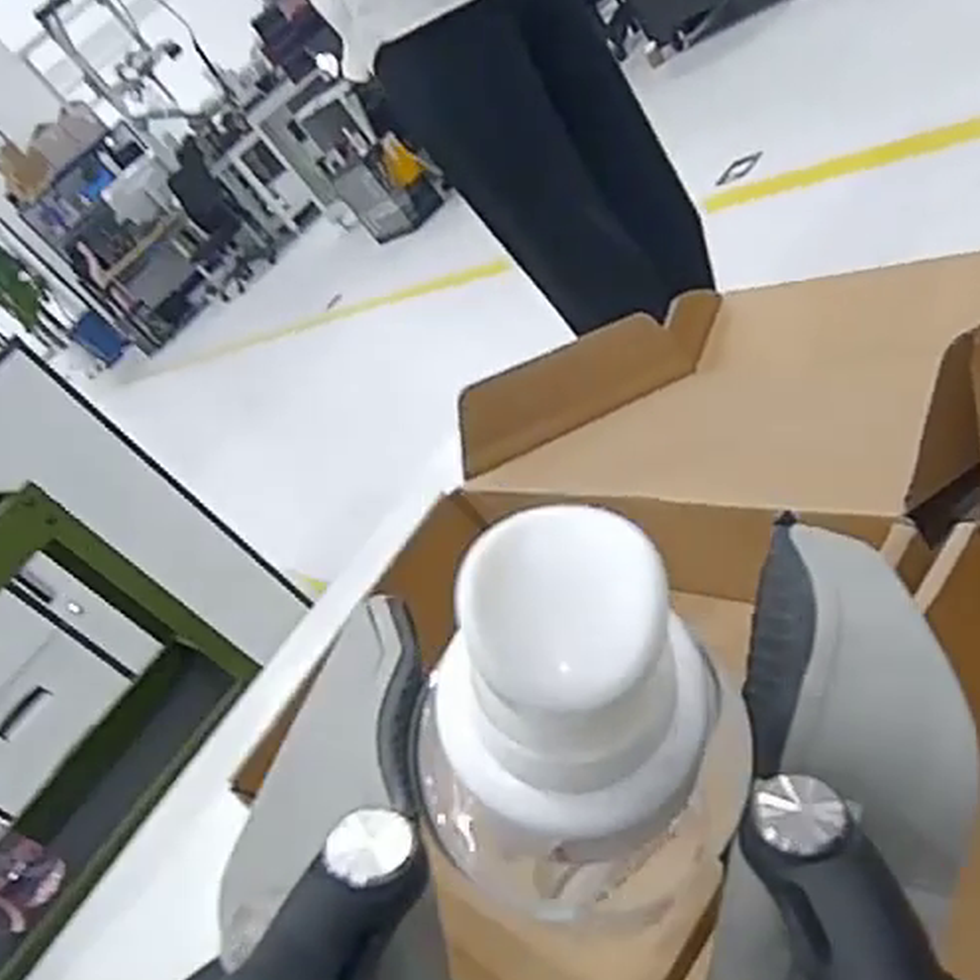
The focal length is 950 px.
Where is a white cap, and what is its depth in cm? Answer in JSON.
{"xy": [577, 699], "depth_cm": 8.6}
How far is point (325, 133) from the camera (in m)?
4.288
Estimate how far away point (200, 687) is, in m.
1.288
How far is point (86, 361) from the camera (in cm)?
570.9
